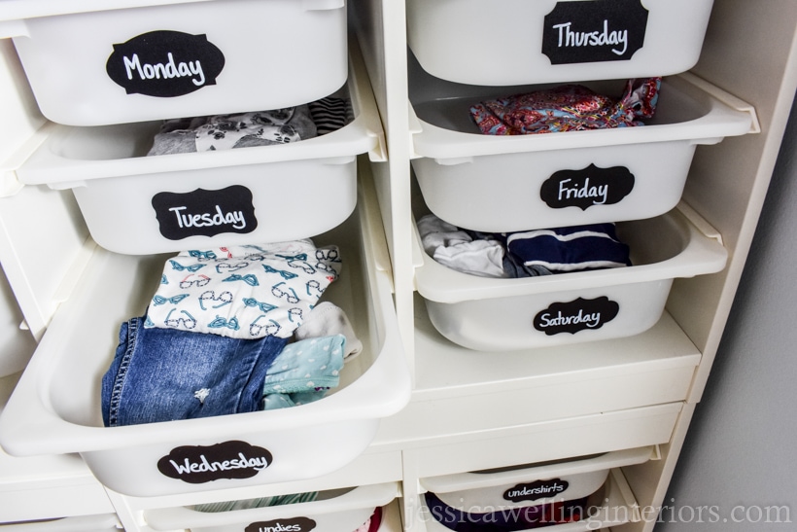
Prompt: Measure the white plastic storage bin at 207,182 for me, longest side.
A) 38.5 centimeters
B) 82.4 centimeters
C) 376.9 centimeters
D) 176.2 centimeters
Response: A)

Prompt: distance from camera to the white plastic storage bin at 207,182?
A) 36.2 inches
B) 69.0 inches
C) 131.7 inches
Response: A)

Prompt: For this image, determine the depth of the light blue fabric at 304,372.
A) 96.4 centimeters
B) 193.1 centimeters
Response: A)

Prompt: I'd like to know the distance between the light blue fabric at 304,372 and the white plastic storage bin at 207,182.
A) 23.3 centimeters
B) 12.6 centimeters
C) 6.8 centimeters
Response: A)

